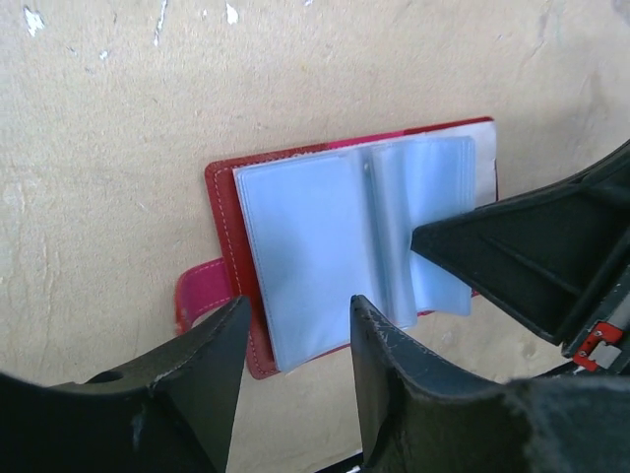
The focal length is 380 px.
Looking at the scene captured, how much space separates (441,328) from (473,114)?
0.126m

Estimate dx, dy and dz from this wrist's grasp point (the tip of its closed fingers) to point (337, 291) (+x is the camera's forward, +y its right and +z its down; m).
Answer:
(0.039, 0.017, 0.000)

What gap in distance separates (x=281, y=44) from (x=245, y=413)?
17.3 cm

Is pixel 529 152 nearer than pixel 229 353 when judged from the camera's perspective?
No

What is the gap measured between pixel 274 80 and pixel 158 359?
0.427 ft

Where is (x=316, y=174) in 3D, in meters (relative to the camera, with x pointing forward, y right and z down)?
(0.174, -0.002, -0.029)

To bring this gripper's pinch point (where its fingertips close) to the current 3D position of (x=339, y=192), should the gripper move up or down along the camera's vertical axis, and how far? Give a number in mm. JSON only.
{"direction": "up", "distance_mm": 47}

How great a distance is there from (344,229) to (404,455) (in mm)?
126

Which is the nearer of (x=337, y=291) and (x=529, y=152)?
(x=337, y=291)

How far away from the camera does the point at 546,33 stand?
0.229m

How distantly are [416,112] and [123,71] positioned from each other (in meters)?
0.138

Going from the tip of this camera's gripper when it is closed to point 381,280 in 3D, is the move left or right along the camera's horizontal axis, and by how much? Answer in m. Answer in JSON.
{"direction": "right", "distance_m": 0.040}

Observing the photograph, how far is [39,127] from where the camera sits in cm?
13.9

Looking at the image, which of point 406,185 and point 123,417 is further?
point 406,185

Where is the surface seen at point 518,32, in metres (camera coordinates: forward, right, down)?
(0.221, 0.116, -0.121)

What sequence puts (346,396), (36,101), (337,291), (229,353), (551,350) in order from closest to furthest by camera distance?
(229,353) < (36,101) < (337,291) < (346,396) < (551,350)

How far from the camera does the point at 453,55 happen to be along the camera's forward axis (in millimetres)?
205

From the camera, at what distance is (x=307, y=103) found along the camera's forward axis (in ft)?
0.582

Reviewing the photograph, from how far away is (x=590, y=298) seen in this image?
144 millimetres

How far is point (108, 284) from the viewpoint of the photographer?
15.5cm

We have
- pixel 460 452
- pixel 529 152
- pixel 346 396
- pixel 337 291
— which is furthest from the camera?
pixel 529 152

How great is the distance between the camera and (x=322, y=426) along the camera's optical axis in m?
0.206

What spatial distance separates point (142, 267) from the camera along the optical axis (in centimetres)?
15.9

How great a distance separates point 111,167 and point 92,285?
0.157ft

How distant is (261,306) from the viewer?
6.87 inches

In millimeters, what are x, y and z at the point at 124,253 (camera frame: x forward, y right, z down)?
(156, -80, 6)

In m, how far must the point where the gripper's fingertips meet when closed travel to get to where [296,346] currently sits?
0.041
